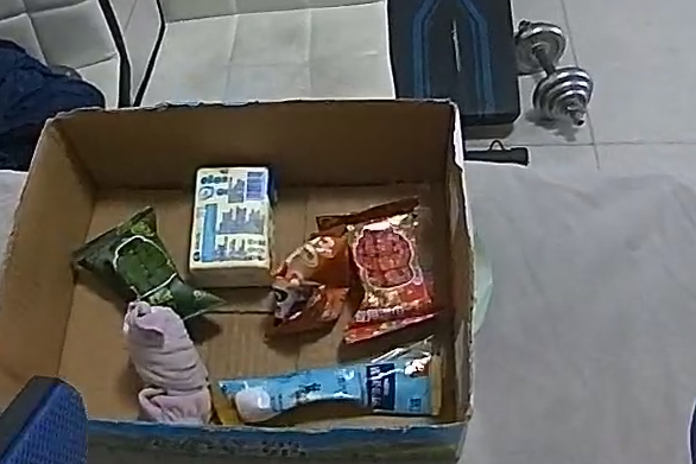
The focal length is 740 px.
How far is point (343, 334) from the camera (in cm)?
54.0
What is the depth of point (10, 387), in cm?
46.2
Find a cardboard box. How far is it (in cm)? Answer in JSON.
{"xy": [25, 248], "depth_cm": 51.4}
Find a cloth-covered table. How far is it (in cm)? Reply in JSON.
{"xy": [583, 319], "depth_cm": 56.5}
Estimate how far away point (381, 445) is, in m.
0.463
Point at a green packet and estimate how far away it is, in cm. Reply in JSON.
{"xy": [144, 262], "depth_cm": 55.7}
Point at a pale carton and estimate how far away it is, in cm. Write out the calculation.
Location: (229, 227)
Endpoints: (230, 166), (230, 287)
Apparent size = 287 − 166 = 121 px
Real size ≈ 10.0 cm
Distance = focal length × real size ÷ apparent size = 740 × 10.0 ÷ 121 = 61.2 cm
